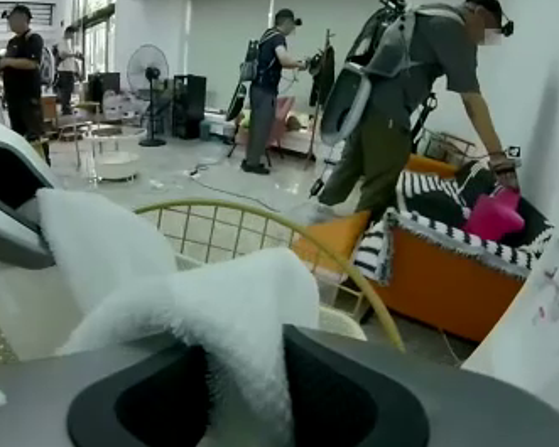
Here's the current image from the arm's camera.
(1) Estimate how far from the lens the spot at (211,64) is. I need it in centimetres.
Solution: about 379.1 cm
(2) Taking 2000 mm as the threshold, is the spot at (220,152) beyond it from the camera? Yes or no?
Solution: yes
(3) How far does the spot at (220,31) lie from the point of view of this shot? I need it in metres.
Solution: about 3.482 m
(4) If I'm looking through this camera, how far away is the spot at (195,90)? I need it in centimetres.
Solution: about 359.0 cm
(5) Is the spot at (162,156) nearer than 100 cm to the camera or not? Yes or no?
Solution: no
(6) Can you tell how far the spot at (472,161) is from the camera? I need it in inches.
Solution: about 73.9 in
